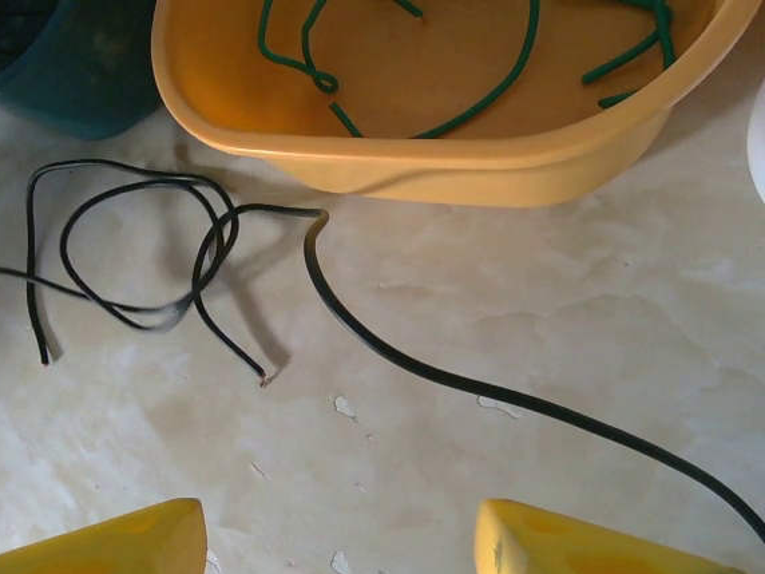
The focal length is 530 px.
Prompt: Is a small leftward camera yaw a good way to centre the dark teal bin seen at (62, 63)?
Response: Yes

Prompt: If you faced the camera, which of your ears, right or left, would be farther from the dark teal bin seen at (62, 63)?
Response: Left

